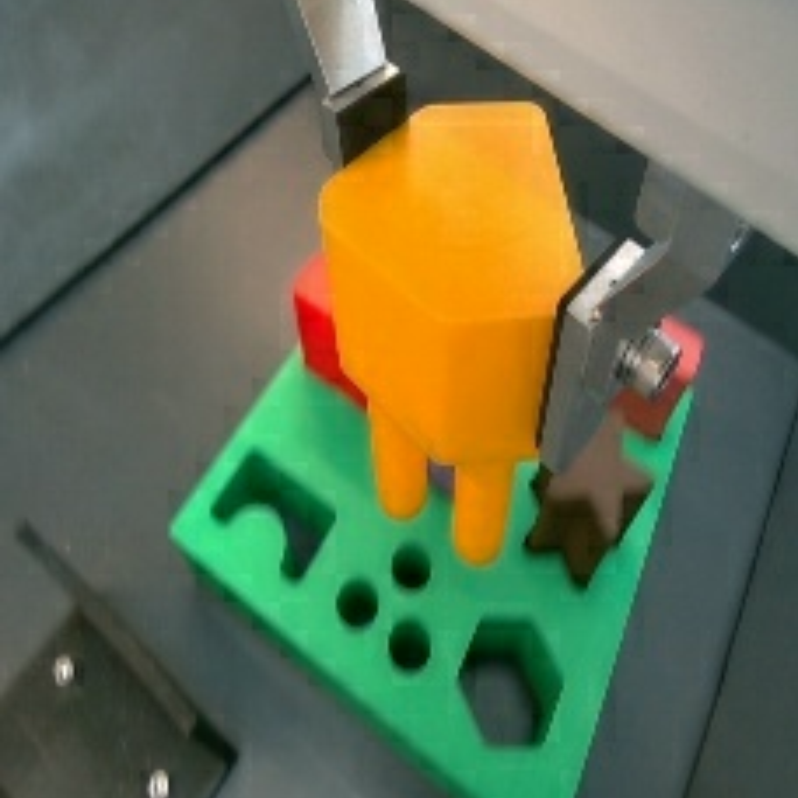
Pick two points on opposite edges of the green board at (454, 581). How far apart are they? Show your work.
Actual span: about 23.9 cm
Endpoints: (187, 502), (620, 631)
Apparent span = sqrt((620 - 187)^2 + (631 - 502)^2) = 452 px
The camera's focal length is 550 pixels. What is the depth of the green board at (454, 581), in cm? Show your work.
Depth = focal length * actual span / apparent span = 550 * 23.9 / 452 = 29.1 cm
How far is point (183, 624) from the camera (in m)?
0.322
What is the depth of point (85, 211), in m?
0.420
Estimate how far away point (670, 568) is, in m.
0.355
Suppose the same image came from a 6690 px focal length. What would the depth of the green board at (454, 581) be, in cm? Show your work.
Depth = focal length * actual span / apparent span = 6690 * 23.9 / 452 = 353.7 cm
